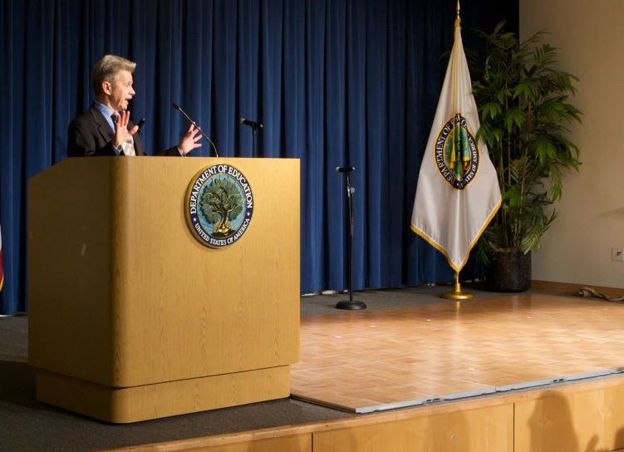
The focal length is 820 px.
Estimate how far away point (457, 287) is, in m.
6.332
